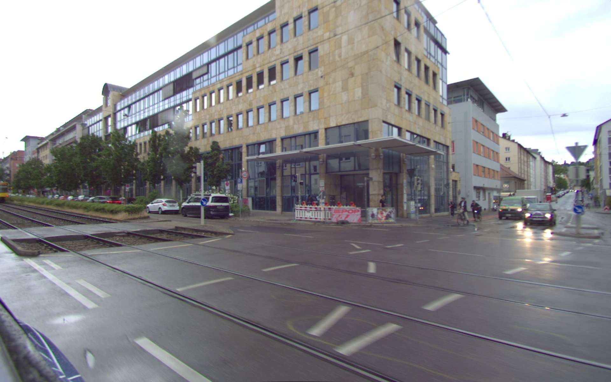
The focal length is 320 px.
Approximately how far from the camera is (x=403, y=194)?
24879 mm

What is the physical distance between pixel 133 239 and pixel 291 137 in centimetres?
1818

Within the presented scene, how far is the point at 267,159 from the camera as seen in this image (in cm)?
2917

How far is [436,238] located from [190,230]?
378 inches

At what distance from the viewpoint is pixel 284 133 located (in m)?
28.1

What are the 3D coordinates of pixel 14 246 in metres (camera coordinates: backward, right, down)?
(-8.49, -7.66, 1.46)

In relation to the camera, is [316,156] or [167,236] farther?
[316,156]

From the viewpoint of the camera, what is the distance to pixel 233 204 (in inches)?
1050

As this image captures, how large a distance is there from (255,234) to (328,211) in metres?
9.64

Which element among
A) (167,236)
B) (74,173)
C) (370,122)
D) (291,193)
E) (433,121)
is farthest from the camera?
(74,173)

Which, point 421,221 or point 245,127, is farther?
point 245,127

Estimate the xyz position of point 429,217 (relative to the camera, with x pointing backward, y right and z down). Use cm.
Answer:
(-2481, 1008, 212)

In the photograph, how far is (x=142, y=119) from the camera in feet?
159

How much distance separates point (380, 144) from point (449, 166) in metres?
16.3

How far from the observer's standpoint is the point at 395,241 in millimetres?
10404

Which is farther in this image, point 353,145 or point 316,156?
point 316,156

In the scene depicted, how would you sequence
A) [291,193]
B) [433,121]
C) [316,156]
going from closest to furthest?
[316,156], [291,193], [433,121]

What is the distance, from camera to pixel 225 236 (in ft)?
35.8

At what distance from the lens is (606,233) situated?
1462cm

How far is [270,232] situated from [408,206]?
1617 cm

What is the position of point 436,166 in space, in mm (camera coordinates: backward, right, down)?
(-31374, 13399, -2246)

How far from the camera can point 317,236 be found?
11073mm

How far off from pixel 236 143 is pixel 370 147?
15520 millimetres
